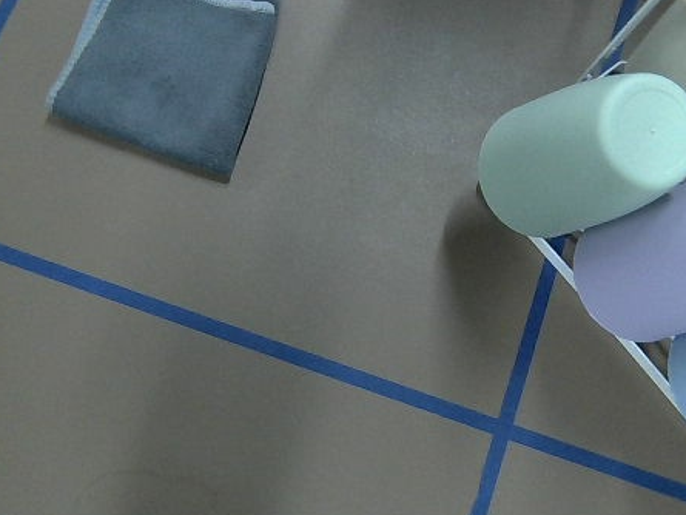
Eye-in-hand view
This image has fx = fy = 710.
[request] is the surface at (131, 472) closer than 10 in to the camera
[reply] No.
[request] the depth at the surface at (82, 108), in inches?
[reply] Around 18.2 in.
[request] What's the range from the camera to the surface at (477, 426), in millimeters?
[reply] Around 439 mm.
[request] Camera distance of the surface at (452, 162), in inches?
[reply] Around 18.6 in.
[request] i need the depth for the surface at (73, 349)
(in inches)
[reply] Around 17.2 in.
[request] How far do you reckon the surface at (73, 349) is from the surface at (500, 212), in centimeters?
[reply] Around 26.8 cm.
